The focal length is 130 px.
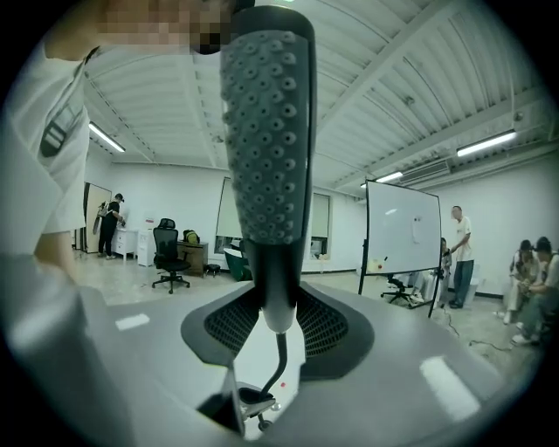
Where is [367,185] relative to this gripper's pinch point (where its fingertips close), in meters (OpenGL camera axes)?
(0.835, 0.379, -1.001)

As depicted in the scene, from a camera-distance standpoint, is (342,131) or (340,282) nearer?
(342,131)

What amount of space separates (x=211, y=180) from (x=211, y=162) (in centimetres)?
56.4

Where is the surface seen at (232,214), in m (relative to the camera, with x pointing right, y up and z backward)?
(-1.298, 0.144, -3.471)

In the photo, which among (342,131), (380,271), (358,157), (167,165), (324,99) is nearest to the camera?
(380,271)

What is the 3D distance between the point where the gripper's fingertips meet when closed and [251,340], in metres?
1.037

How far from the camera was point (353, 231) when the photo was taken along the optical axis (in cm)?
416.0

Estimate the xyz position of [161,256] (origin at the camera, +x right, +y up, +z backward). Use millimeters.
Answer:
(-1980, -610, -1707)

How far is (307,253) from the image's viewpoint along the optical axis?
375.7 centimetres

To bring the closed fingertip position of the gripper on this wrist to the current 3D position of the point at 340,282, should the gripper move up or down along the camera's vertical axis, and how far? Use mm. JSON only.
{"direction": "down", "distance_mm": 1585}

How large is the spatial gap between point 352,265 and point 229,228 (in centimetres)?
409.3

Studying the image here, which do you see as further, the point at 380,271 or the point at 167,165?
the point at 167,165

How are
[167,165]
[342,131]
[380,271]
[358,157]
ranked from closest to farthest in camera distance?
1. [380,271]
2. [342,131]
3. [358,157]
4. [167,165]

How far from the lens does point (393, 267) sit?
0.978 meters

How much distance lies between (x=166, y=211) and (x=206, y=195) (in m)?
1.212

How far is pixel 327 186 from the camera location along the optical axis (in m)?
3.913

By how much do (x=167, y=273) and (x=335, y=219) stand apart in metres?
4.711

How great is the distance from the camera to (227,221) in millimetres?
3425

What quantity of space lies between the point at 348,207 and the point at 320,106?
11.533ft

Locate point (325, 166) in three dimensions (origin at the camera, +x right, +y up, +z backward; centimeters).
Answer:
(110.8, 131.8, -303.7)

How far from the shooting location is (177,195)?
3.018 metres

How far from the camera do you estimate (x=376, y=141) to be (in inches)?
73.34

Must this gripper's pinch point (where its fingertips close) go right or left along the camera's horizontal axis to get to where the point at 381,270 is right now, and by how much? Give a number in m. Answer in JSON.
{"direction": "right", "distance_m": 0.907}

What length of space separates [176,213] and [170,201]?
0.391m

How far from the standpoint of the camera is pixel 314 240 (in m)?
4.170

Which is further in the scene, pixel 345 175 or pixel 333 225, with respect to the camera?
pixel 333 225

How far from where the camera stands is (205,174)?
10.735 ft
